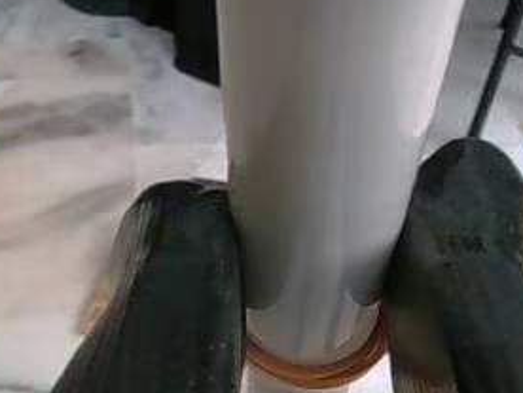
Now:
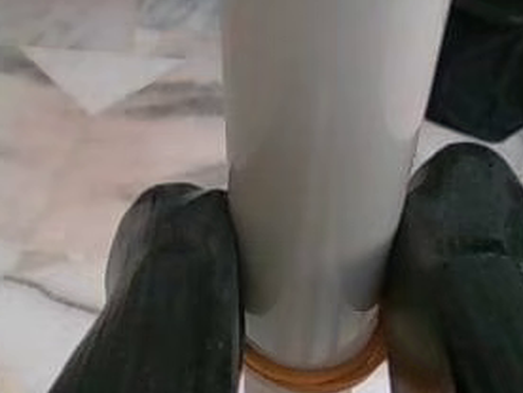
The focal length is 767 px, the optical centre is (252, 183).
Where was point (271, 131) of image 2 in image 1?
moved
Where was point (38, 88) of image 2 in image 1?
out of view
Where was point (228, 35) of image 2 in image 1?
moved
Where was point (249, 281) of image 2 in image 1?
on the gripper
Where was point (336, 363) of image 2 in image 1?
on the gripper
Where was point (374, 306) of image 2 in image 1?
on the gripper
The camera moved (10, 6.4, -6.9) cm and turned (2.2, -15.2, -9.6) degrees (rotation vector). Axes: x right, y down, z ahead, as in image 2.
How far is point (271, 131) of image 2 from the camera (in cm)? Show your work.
In image 1: it moved, so can't triangulate
Depth by eye ≈ 7.6 cm
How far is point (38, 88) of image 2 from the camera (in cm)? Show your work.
In image 1: out of view, so can't triangulate
Depth by eye ≈ 123.0 cm
